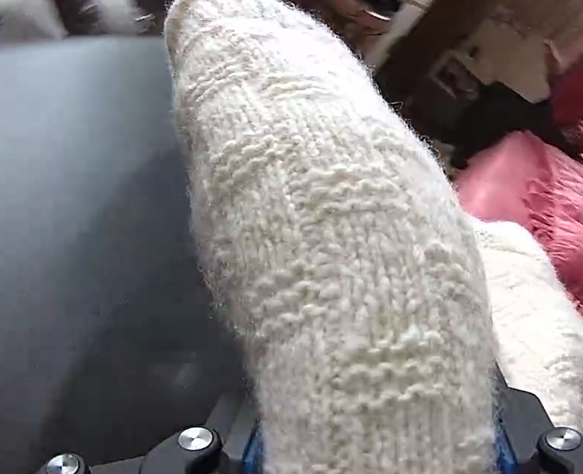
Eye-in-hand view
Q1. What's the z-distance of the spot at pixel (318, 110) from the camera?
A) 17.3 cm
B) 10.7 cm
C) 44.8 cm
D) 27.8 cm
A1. B) 10.7 cm

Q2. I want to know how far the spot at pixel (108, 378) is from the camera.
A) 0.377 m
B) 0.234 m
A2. B) 0.234 m

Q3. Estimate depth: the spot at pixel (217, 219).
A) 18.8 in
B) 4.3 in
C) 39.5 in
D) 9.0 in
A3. B) 4.3 in

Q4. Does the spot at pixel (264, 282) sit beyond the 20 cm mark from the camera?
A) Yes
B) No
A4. B) No

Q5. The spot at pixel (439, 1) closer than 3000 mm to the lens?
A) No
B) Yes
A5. B) Yes

